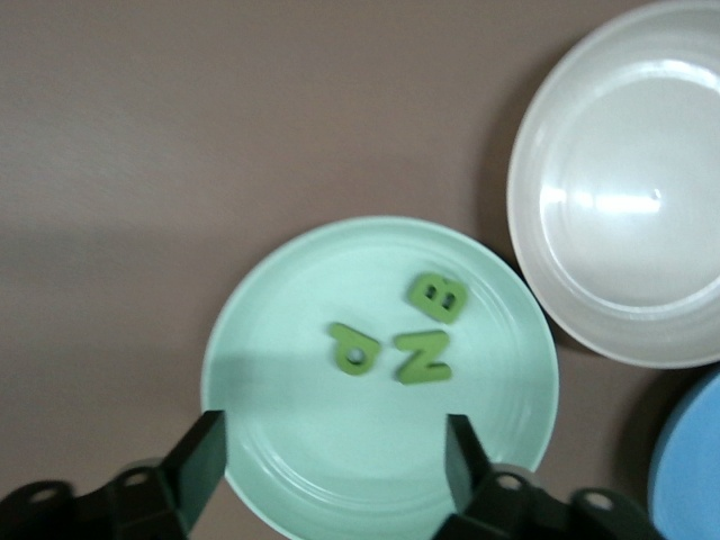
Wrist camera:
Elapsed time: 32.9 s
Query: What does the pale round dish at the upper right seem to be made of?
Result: It seems to be made of shiny plastic.
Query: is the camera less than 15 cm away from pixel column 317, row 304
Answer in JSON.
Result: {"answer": false}
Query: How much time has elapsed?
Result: The elapsed time is 32.9 seconds.
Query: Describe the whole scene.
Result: A camera looks down at a brownish surface holding a mint green plate with some green letter shapes on it. A whitish round dish sits at the upper right, and part of a blue object shows at the right edge. Two black gripper fingers reach in from the bottom.
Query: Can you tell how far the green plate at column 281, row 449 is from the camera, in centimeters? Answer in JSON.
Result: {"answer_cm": 25.9}
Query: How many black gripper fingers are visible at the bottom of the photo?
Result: There are two black gripper fingers.
